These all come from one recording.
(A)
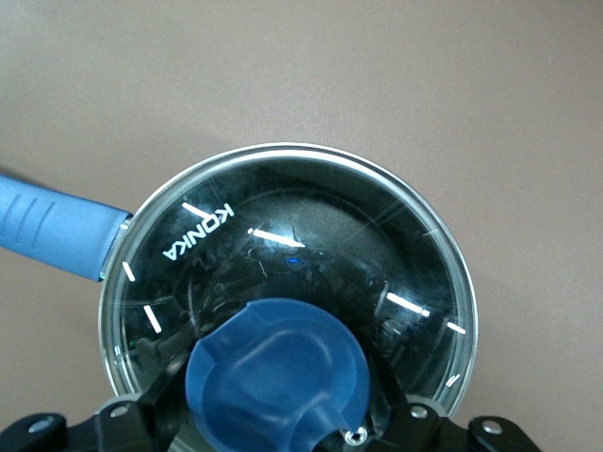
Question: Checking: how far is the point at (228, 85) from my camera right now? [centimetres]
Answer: 24.8 cm.

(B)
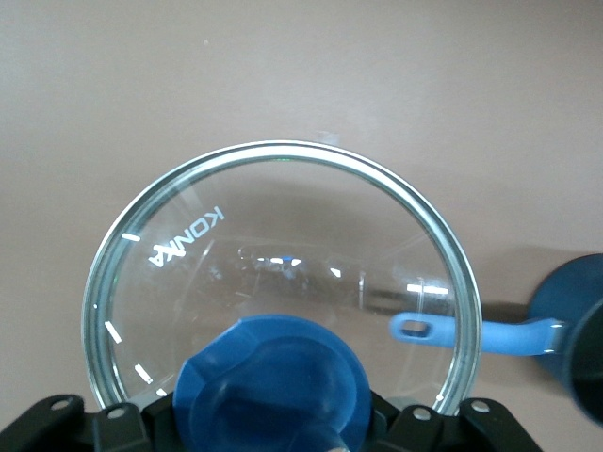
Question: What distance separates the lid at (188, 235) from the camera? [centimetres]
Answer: 19.7 cm.

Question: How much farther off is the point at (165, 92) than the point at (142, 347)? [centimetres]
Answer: 18.9 cm.

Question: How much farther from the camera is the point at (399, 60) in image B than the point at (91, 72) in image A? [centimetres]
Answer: 11.4 cm.

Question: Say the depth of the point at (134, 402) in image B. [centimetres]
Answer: 11.9 cm.

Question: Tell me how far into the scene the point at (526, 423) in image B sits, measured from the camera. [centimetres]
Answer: 44.6 cm.

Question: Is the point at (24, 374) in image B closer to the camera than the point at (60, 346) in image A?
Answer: Nope.

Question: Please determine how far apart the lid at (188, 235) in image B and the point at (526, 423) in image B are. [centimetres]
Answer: 48.0 cm.

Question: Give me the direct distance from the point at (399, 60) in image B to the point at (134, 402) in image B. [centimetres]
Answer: 36.6 cm.

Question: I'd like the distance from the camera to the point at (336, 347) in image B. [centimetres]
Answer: 11.1 cm.

